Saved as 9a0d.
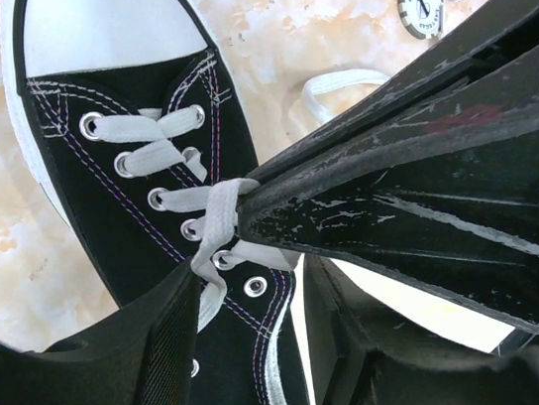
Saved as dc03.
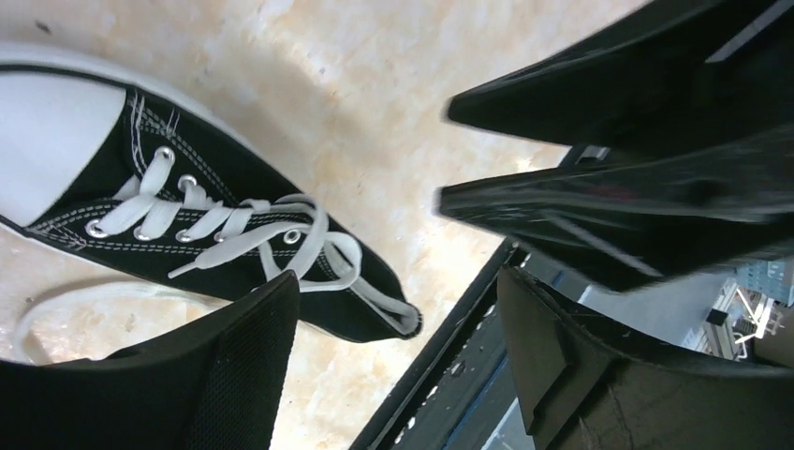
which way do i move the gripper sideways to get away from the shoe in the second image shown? right
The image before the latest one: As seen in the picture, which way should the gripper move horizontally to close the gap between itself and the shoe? left
